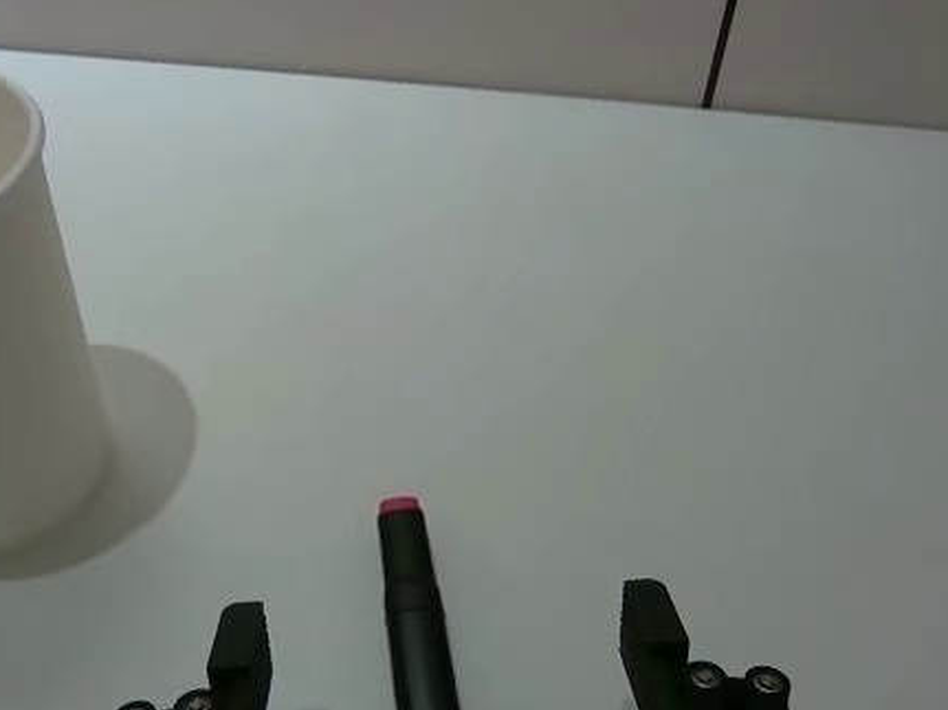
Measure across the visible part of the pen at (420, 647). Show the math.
Actual size ≈ 1.7 cm
Endpoints: (390, 652), (446, 644)
Size in pixels = √((446 - 390)² + (652 - 644)²) = 57 px
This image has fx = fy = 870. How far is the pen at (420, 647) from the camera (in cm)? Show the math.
Distance = focal length · actual size / size in pixels = 870 · 1.7 / 57 = 25.9 cm
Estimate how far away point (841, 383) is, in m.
0.34
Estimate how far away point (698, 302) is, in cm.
36.9
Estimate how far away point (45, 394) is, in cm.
24.5
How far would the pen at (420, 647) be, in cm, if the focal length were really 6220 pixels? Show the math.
Distance = focal length · actual size / size in pixels = 6220 · 1.7 / 57 = 185.5 cm
